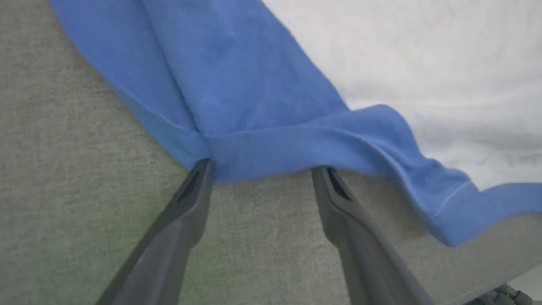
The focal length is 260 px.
How far is the spot at pixel (220, 67) from me, looking through this camera (meters)? A rough figure will do.
About 0.11 m from the camera.
In this photo, does the spot at pixel (461, 107) lie less than 0.074 m from the point the shot was taken from?
No
From where the camera is, is the spot at pixel (460, 277) the more distant one compared to the spot at pixel (358, 249)?
Yes
Kindly provide the distance between the spot at pixel (460, 277) and the spot at pixel (217, 98). Use meters. A rough figure will do.
roughly 0.16 m
Is the spot at pixel (291, 166) out past 0.08 m from the camera?
Yes
Looking at this photo, what's the depth of the spot at pixel (234, 165) (meters)? A rough figure will do.
I'd estimate 0.11 m.
Tell me how far into the scene the spot at pixel (217, 98) sits, measured from the camera. Use meters. A rough figure will do.
Its depth is about 0.11 m.
